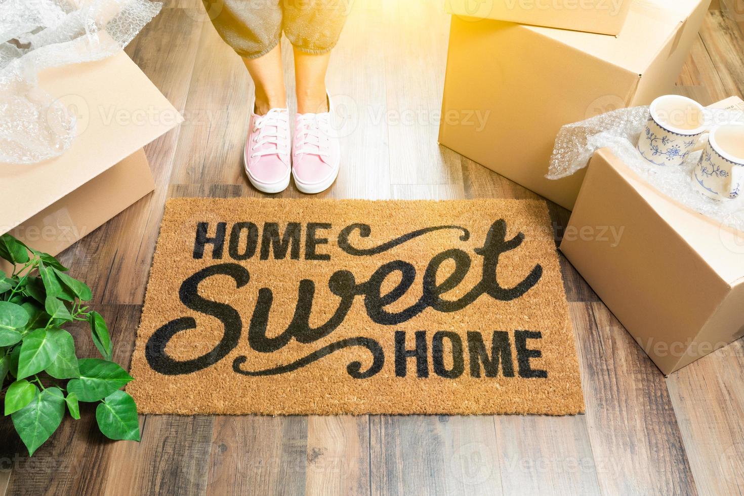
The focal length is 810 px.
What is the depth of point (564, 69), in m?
1.271
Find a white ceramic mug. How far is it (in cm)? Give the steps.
Location: (672, 130)
Endpoints: (652, 163), (690, 99)
Size in pixels = √((690 - 652)² + (163 - 99)²) = 74 px
True size ≈ 11.1 cm
Depth = focal length × true size / size in pixels = 810 × 11.1 / 74 = 121.5 cm
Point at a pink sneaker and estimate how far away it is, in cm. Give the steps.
Location: (316, 152)
Endpoints: (313, 193), (328, 96)
Size in pixels = √((328 - 313)² + (193 - 96)²) = 98 px
True size ≈ 17.7 cm
Depth = focal length × true size / size in pixels = 810 × 17.7 / 98 = 146.3 cm
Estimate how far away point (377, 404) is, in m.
1.221
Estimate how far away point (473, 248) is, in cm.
138.8
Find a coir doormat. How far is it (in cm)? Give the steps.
Location: (355, 310)
Endpoints: (147, 306), (567, 310)
Size in pixels = √((567 - 147)² + (310 - 306)²) = 420 px
True size ≈ 68.2 cm
Depth = focal length × true size / size in pixels = 810 × 68.2 / 420 = 131.5 cm
